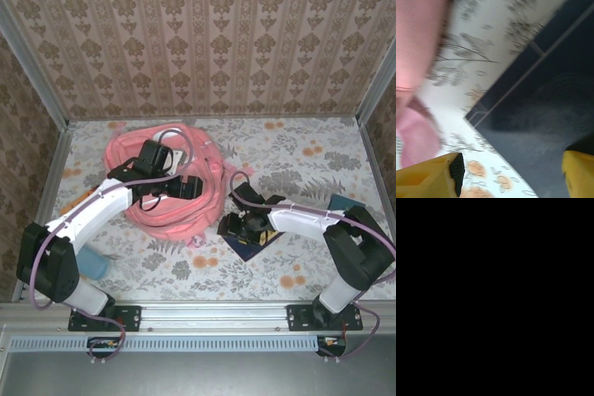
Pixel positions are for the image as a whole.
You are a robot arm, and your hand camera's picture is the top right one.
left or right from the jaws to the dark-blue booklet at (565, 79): right
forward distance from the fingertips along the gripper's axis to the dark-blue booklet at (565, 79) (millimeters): 8
